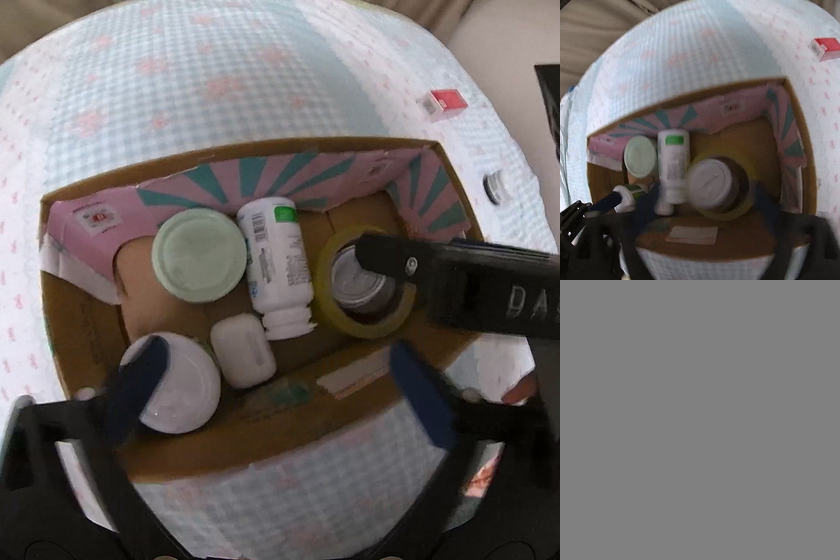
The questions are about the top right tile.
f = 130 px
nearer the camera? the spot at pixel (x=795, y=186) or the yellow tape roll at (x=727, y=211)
the spot at pixel (x=795, y=186)
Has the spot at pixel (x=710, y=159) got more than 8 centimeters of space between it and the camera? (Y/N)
Y
